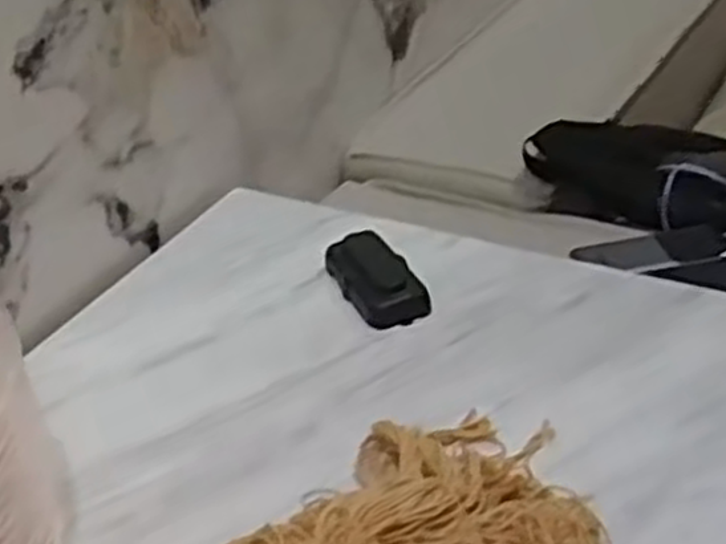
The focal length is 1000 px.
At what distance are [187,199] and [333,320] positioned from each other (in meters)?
0.21

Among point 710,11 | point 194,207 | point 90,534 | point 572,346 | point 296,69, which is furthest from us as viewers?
point 710,11

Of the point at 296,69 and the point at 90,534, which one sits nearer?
the point at 90,534

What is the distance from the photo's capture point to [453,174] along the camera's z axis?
104.5 cm

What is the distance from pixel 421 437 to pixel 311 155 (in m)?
0.53

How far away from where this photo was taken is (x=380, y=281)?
29.27 inches

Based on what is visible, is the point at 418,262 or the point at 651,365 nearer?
the point at 651,365

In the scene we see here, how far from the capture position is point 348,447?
638mm

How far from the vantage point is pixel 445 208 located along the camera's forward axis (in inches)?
40.20

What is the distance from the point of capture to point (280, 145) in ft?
3.34

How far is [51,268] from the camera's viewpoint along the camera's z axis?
0.78 meters

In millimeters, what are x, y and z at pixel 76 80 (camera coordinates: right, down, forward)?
(-216, -145, 761)

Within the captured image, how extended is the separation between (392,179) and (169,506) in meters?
0.54

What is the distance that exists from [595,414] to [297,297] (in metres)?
0.25

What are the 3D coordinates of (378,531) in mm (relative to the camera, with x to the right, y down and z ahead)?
(8, 128, 493)

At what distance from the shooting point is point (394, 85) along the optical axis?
3.883 ft

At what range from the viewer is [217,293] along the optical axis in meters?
0.78

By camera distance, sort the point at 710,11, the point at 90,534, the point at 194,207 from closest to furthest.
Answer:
1. the point at 90,534
2. the point at 194,207
3. the point at 710,11

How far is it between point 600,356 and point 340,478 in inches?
7.94

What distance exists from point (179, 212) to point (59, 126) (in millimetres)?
151

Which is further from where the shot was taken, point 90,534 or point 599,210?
point 599,210

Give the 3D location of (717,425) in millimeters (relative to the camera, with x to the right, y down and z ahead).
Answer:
(224, 97, 629)

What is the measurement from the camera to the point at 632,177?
1018 mm
